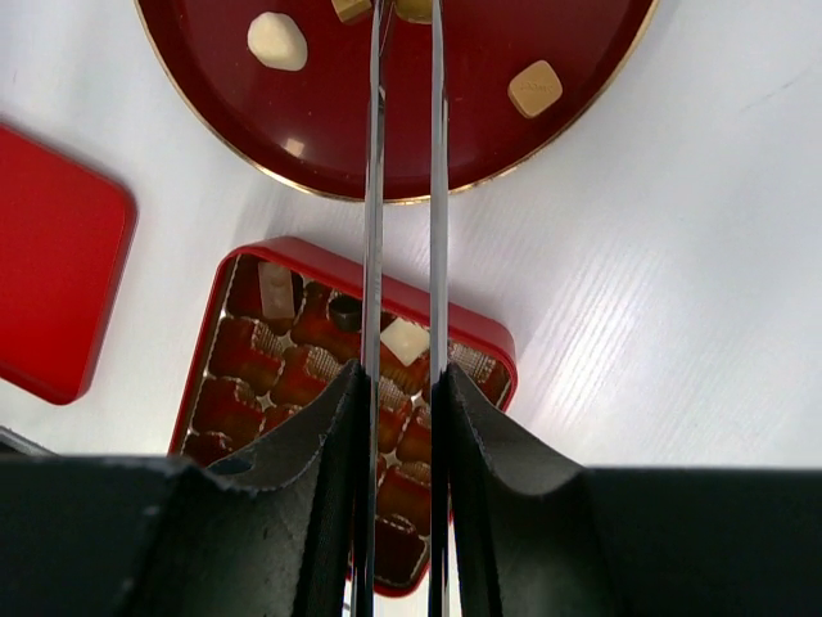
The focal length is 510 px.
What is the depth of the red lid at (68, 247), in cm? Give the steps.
Real size: about 18.5 cm
Edge pixels: (68, 160), (68, 402)
Size in pixels = 402 - 160 = 242 px
Depth = focal length * real size / size in pixels = 510 * 18.5 / 242 = 39.0 cm
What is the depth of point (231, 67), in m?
0.311
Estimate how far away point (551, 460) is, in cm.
7.6
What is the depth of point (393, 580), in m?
0.328
